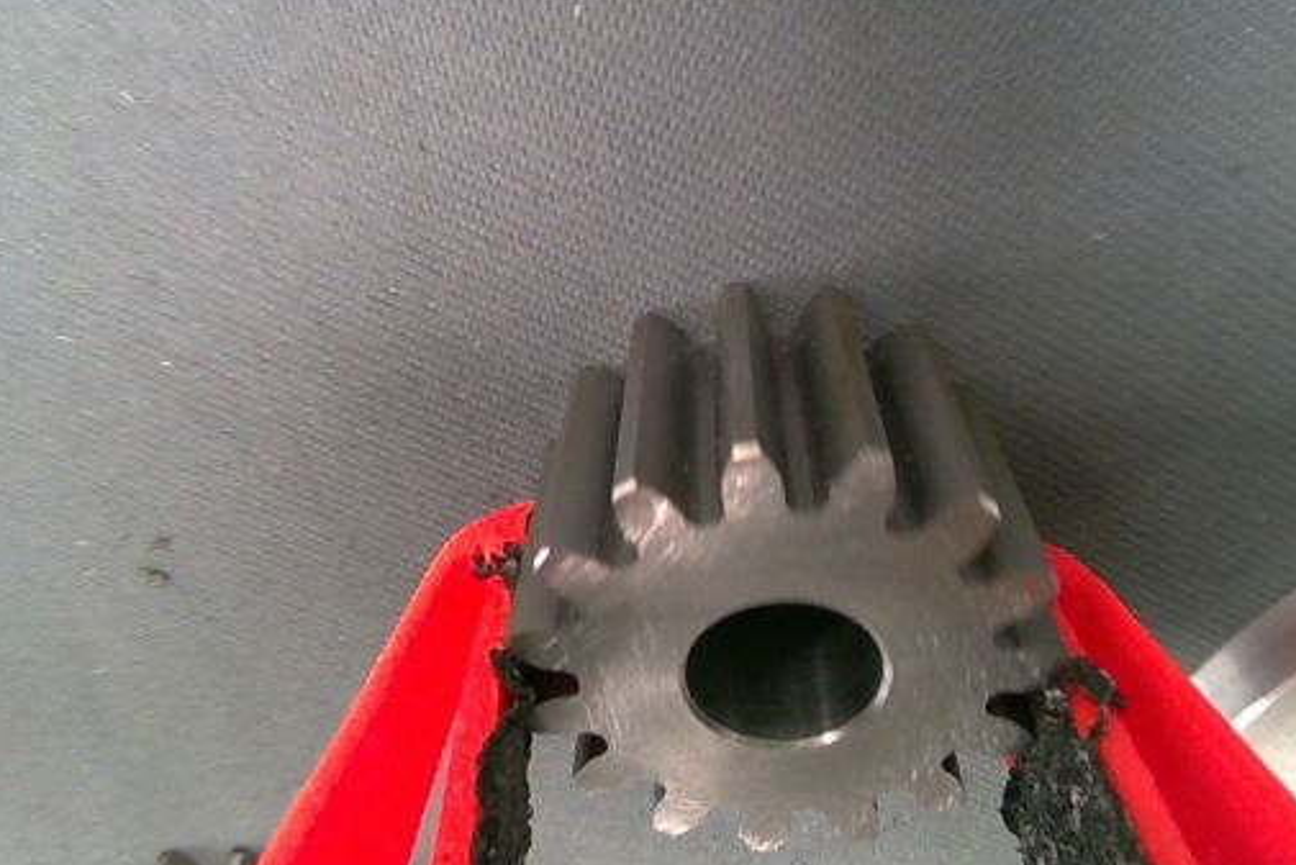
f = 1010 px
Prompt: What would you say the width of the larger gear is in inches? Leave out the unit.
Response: 1.4

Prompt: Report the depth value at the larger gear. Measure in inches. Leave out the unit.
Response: 2.7

